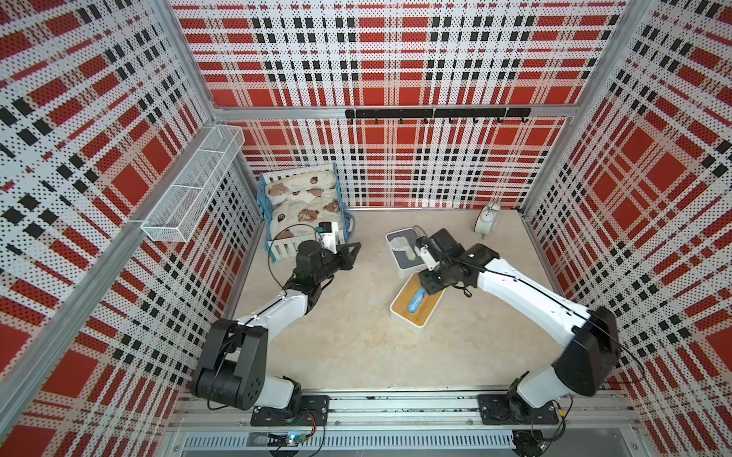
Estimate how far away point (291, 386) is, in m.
0.645
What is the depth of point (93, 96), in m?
0.553
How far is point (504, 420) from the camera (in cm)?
72.8
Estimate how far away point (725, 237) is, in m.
0.547
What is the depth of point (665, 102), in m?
0.658
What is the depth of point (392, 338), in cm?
88.9
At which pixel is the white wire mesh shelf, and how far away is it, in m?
(175, 220), 0.694 m
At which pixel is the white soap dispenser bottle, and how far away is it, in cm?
(487, 219), 104.7 cm
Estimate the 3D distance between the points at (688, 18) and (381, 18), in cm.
68.9
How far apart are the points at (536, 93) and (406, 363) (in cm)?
93.9
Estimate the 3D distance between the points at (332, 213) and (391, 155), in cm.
32.5
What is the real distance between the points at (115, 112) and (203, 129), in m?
0.284
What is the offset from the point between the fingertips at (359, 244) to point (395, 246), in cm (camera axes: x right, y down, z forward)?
12.0, 1.1, 15.0
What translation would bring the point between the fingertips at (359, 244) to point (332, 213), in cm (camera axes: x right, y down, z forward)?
-12.6, -11.6, 24.3
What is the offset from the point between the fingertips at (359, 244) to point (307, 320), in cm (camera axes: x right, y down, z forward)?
-17.5, 24.9, 5.6
